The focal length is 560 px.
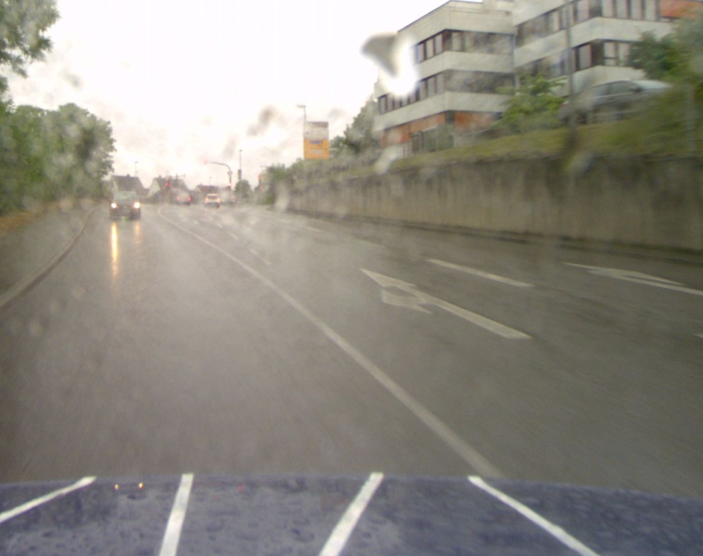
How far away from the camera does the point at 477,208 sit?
1886cm

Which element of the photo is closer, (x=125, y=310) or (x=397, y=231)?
(x=125, y=310)

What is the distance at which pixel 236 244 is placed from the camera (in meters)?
16.1

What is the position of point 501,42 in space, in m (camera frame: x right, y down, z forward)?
(11.80, -19.54, 49.46)

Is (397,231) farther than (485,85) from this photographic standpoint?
No

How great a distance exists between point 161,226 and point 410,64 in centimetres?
3344

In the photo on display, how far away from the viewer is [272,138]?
131ft

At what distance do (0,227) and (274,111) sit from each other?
26.4m

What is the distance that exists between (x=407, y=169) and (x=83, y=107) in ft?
130

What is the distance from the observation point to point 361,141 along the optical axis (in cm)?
6088

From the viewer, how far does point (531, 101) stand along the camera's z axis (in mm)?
41101

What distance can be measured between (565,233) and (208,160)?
6634 centimetres

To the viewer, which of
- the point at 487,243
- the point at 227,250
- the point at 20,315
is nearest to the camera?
the point at 20,315

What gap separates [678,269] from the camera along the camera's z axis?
11783mm

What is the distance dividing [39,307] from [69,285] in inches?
74.6

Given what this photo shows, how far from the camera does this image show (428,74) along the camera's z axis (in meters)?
47.4

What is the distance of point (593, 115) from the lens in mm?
14302

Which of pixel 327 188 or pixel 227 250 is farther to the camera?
pixel 327 188

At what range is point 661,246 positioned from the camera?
1281 centimetres

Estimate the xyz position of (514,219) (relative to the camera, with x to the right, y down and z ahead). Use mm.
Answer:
(4134, -1711, 17198)

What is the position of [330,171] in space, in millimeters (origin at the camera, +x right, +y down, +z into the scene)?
(-1456, -6411, 34561)

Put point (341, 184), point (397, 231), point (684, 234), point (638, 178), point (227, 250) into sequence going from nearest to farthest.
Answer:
1. point (684, 234)
2. point (638, 178)
3. point (227, 250)
4. point (397, 231)
5. point (341, 184)

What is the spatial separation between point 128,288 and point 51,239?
8602 millimetres
